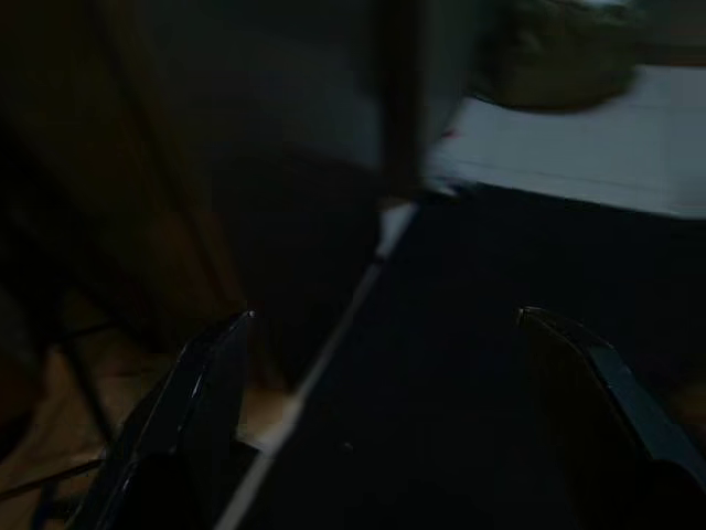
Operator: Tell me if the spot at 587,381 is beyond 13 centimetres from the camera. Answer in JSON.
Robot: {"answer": false}
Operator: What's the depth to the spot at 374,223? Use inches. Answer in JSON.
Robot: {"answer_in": 41.8}
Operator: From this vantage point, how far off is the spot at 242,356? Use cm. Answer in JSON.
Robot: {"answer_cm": 10.2}
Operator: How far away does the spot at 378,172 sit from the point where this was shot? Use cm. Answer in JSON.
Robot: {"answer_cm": 99.4}
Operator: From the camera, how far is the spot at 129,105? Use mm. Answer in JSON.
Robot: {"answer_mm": 440}
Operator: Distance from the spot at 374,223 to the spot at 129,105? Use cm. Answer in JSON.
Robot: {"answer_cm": 68.2}
